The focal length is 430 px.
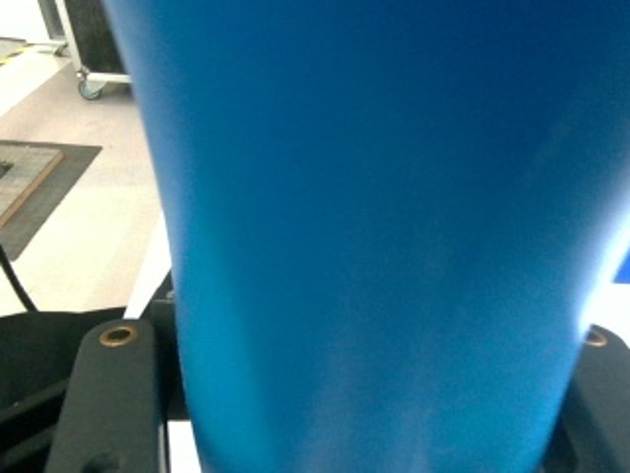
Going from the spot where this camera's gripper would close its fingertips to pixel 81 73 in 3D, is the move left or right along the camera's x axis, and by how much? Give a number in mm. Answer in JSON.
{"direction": "left", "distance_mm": 1027}

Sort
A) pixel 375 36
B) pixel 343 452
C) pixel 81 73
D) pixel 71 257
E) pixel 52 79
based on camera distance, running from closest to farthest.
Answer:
pixel 375 36
pixel 343 452
pixel 71 257
pixel 81 73
pixel 52 79

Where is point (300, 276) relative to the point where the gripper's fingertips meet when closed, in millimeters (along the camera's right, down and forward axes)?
(-2, -2, -65)

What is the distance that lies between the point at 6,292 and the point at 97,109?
3.611 feet

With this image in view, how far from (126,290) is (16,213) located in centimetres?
53.3

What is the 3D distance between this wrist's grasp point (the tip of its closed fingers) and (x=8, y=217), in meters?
1.513

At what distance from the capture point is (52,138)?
1659 mm

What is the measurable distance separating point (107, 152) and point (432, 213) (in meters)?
1.797

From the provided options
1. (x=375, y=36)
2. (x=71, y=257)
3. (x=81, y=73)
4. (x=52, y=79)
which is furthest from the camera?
(x=52, y=79)

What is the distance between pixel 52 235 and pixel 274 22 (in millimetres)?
1461

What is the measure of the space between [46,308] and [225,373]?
1223mm

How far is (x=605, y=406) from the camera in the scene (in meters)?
0.063

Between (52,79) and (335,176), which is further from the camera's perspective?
(52,79)

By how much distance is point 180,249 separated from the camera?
0.178ft

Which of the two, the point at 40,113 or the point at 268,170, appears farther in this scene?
the point at 40,113

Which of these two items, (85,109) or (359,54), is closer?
(359,54)

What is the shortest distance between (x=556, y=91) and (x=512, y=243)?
0.015 meters

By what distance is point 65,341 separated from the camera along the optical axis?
324mm

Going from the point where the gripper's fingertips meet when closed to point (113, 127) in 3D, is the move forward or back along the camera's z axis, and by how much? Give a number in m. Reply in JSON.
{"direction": "forward", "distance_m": 1.644}

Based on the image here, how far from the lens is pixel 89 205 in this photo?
1.372 m

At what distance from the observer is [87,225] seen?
1.298 metres

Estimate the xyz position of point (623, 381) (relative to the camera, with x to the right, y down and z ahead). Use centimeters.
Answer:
(4.7, 2.2, 6.9)

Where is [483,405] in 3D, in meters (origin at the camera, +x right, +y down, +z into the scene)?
(0.023, 0.023, 0.059)

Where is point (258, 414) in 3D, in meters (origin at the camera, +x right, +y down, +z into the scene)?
(-0.008, 0.026, 0.061)

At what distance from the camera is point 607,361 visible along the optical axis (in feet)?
0.241

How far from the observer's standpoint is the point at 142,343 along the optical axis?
7.3 centimetres

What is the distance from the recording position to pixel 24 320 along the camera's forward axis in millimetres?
333
